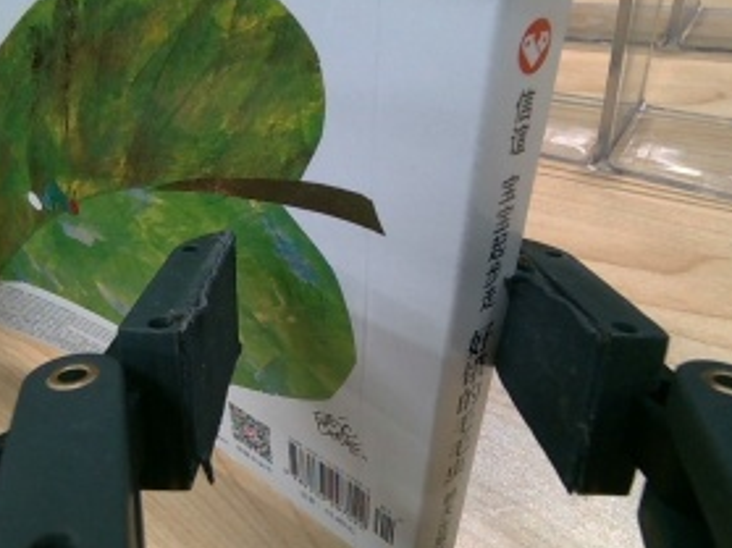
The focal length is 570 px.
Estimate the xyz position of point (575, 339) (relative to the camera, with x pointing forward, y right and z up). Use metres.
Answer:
(0.075, 0.026, -0.008)

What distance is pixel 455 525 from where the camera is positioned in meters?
0.116

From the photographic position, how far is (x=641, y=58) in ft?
0.696

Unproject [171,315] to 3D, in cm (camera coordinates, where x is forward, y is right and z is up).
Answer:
(7.0, -2.4, -0.5)

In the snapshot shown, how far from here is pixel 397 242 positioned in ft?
0.253

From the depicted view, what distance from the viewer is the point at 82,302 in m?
0.165

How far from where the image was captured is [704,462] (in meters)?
0.060

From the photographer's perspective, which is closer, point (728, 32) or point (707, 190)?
point (707, 190)

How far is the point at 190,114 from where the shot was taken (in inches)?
3.52

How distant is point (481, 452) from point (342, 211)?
10.1 cm

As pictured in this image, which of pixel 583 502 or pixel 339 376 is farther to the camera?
pixel 583 502

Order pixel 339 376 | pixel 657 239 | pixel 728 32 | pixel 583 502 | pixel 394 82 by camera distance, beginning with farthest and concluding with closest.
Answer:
1. pixel 728 32
2. pixel 657 239
3. pixel 583 502
4. pixel 339 376
5. pixel 394 82

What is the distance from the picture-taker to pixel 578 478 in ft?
0.259

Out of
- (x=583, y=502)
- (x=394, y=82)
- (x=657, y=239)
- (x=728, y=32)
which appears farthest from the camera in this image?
(x=728, y=32)

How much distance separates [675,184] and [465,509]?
143 mm

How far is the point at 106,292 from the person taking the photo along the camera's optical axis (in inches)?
6.04

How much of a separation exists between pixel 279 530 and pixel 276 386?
0.058 m

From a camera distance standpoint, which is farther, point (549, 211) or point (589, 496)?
point (549, 211)

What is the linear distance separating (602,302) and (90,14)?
0.302ft

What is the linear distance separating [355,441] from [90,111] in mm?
80

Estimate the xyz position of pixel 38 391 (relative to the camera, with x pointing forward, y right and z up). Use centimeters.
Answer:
(6.0, -3.6, -1.3)

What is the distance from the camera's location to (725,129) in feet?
0.754
